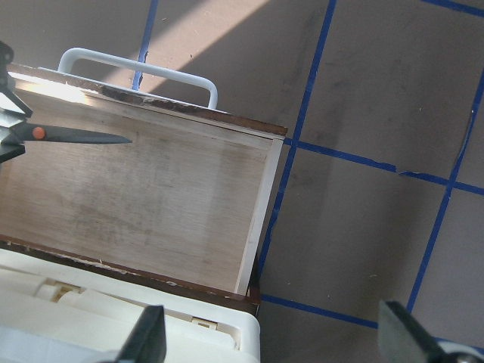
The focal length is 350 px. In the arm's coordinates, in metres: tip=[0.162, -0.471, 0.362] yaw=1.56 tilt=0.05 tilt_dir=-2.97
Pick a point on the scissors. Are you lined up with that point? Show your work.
Scissors: pixel (17, 131)
Spot straight below the gripper: (258, 227)
Gap right in the image ≈ -0.203 m
Gap up in the image ≈ 0.097 m
Image right, in the arm's axes = (cos(yaw), sin(yaw)) = (cos(1.56), sin(1.56)) = (0.011, 1.000)
Image up, in the arm's axes = (-sin(yaw), cos(yaw)) = (-1.000, 0.011)
Move = gap right × image right + gap up × image up = -0.203 × (0.011, 1.000) + 0.097 × (-1.000, 0.011) = (-0.099, -0.202) m
Goal = tip + move = (0.162, -0.471) + (-0.099, -0.202) = (0.063, -0.673) m
Distance to move = √((-0.099)² + (-0.202)²) = 0.225 m
Lined up (within 0.02 m)? 0.225 ≥ 0.02, so no
